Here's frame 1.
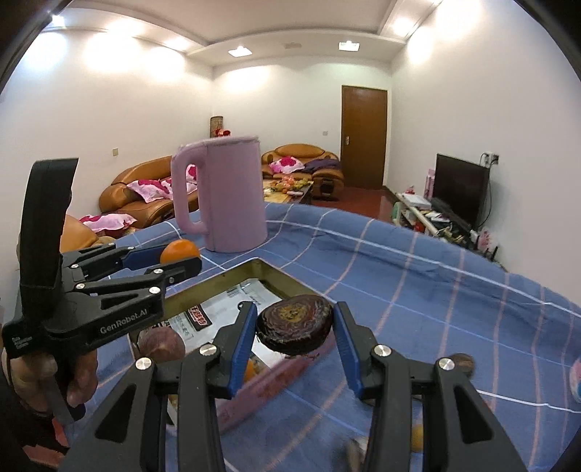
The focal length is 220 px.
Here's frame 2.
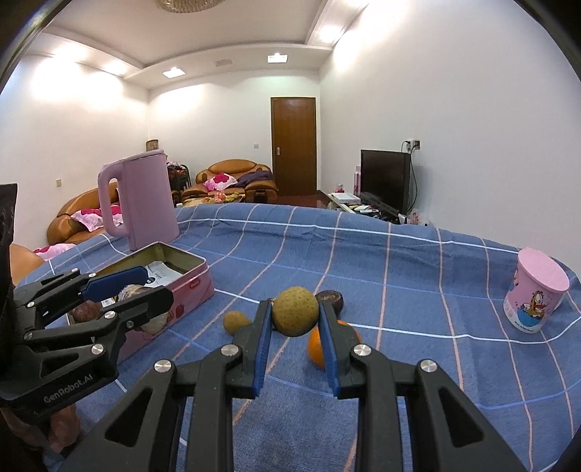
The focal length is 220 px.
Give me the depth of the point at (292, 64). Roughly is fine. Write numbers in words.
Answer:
Eleven feet.
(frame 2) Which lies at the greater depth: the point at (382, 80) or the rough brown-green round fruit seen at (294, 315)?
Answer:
The point at (382, 80).
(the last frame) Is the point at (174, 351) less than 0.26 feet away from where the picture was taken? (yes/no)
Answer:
No.
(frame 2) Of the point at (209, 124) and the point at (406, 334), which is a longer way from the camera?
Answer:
The point at (209, 124).
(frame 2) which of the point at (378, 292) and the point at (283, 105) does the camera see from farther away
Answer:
The point at (283, 105).
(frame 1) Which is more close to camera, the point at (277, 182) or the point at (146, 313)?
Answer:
The point at (146, 313).
